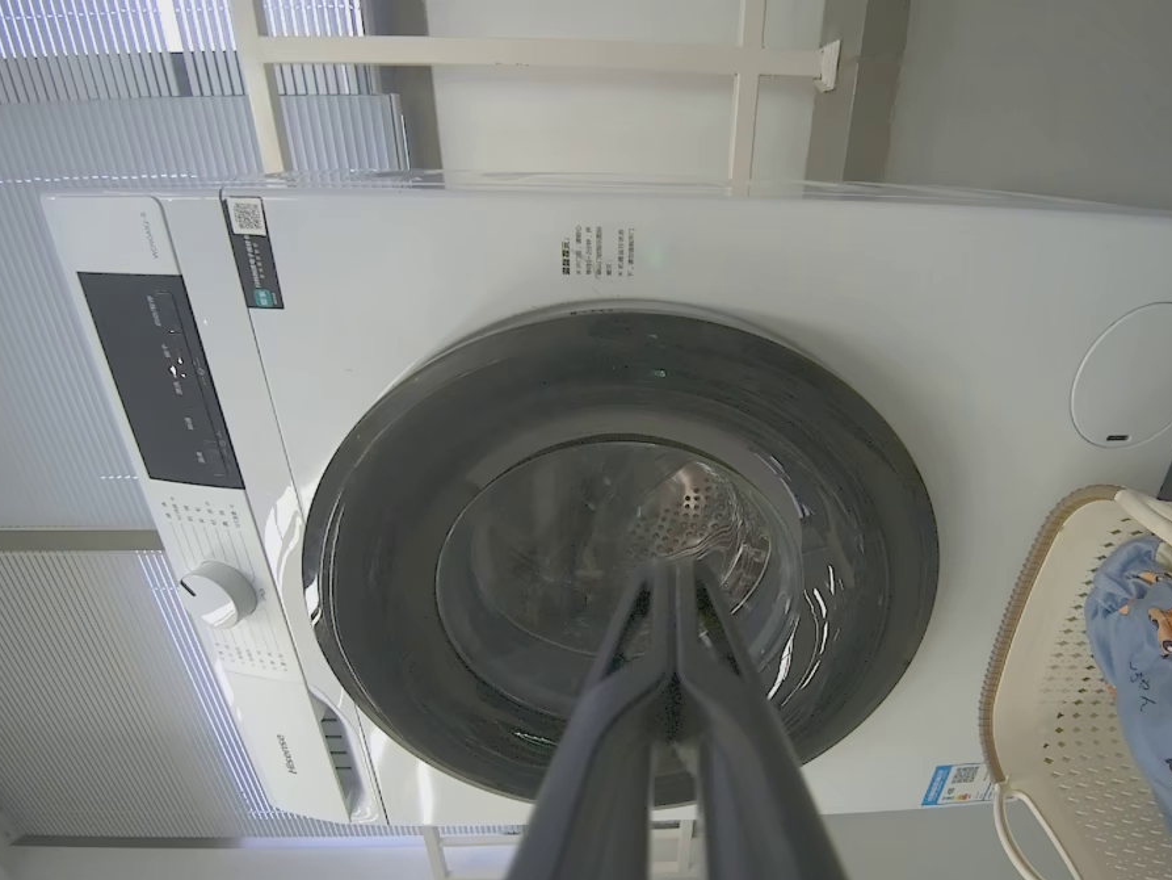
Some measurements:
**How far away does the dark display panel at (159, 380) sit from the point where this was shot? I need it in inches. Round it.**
Maybe 17in.

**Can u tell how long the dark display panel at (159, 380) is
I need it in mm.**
It's 148mm long.

